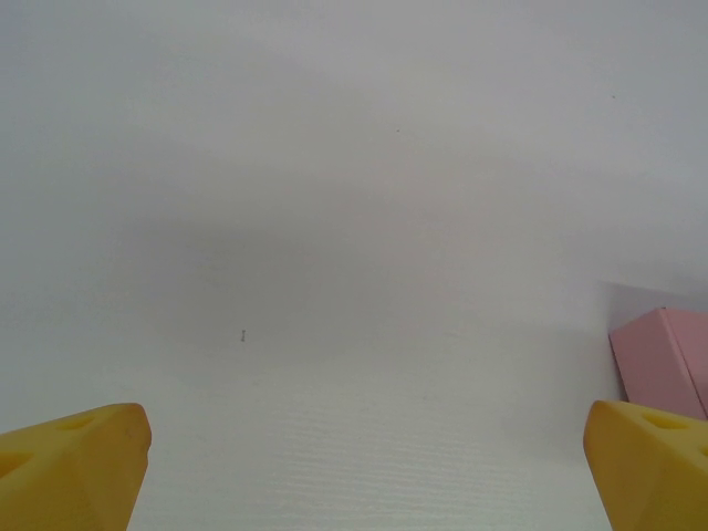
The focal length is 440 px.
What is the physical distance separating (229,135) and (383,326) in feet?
0.464

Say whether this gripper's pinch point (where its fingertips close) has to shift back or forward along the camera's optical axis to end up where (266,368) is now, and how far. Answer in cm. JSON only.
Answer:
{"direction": "forward", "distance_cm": 12.1}

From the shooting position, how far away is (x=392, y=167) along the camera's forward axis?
0.908ft

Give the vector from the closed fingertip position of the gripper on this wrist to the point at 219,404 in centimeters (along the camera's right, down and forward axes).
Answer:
(-6.3, 3.0, 10.9)

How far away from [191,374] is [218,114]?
0.149m

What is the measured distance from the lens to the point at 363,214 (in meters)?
0.259

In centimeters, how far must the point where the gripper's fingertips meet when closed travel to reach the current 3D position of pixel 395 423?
13.9

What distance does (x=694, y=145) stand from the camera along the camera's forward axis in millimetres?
378

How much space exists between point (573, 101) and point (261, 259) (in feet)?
0.950

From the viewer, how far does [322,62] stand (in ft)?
0.952

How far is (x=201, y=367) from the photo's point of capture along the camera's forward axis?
0.674 ft

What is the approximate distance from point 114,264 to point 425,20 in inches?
11.18

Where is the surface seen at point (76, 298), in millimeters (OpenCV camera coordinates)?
(-127, 15, 200)

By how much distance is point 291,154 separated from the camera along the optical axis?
259 millimetres

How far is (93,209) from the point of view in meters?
0.216

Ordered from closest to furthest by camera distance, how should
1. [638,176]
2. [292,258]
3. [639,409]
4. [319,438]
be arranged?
[639,409] < [319,438] < [292,258] < [638,176]

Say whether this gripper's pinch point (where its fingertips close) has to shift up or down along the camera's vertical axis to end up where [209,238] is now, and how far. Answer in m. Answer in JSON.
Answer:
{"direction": "up", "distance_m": 0.049}

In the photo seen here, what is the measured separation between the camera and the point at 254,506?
0.192 m

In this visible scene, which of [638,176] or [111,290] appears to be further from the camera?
[638,176]

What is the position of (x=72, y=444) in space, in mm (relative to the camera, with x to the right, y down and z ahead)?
(-48, 31, 74)

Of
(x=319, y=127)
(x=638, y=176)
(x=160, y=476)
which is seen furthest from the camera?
(x=638, y=176)

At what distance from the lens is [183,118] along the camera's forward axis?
247mm

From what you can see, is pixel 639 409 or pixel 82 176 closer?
pixel 639 409

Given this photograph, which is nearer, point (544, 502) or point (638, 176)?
point (544, 502)

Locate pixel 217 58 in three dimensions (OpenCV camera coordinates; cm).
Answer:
(-8.3, -12.9, 26.8)

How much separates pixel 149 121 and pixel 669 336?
304 mm

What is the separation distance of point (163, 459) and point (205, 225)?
0.114 metres
